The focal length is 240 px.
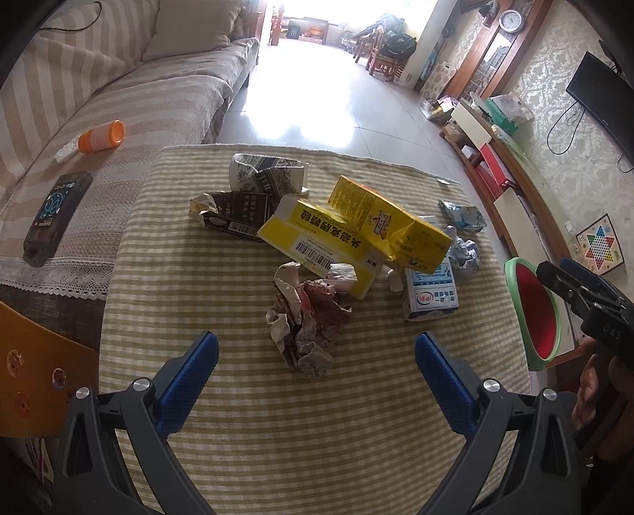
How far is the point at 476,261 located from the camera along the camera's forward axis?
248 mm

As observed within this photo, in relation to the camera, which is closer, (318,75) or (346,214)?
(346,214)

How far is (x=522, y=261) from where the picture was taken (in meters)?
0.408

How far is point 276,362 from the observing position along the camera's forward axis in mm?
192

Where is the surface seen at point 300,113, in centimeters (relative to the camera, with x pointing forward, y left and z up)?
(123.3, 10.1, 91.2)

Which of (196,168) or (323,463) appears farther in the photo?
(196,168)

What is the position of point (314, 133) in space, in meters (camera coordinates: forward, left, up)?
(1.146, 0.017, 0.705)

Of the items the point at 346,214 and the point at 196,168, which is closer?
the point at 346,214

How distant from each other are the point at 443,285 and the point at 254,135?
113.2cm

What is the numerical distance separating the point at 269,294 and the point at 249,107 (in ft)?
4.590

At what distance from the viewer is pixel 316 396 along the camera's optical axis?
0.606 ft

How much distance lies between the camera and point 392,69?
2050 mm

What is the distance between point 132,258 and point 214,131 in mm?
579

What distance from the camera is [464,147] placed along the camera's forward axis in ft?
4.459

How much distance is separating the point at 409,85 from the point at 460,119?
54.86 inches

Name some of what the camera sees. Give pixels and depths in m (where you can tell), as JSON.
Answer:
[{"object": "striped tablecloth", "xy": [237, 396], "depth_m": 0.170}, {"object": "crumpled brown wrapper", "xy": [307, 317], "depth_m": 0.173}, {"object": "remote", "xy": [54, 216]}, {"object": "orange cup", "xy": [101, 136]}]

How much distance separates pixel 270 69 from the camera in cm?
160.2

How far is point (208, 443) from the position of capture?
14.4cm
